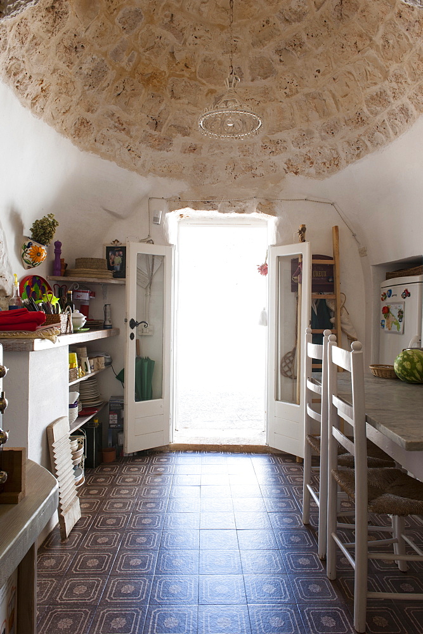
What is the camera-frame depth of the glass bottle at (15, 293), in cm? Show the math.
Edges: (15, 273), (15, 309)
Actual size across the view ≈ 22.1 cm
Apparent size = 309 − 273 = 36 px
Focal length ≈ 430 px
Depth = focal length × actual size / apparent size = 430 × 22.1 / 36 = 264.0 cm
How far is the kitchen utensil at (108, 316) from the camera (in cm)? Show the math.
Edges: (107, 303), (108, 328)
Actual size across the view ≈ 23.7 cm
Apparent size = √((108 − 107)² + (328 − 303)²) = 25 px
Depth = focal length × actual size / apparent size = 430 × 23.7 / 25 = 407.6 cm
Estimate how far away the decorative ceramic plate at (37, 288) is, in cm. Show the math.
Edges: (19, 288), (51, 288)
Actual size across the view ≈ 24.1 cm
Apparent size = 51 − 19 = 32 px
Depth = focal length × actual size / apparent size = 430 × 24.1 / 32 = 323.8 cm
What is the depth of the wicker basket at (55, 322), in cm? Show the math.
Edges: (42, 325), (72, 325)
Actual size across the view ≈ 20.2 cm
Apparent size = 72 − 42 = 30 px
Depth = focal length × actual size / apparent size = 430 × 20.2 / 30 = 289.5 cm
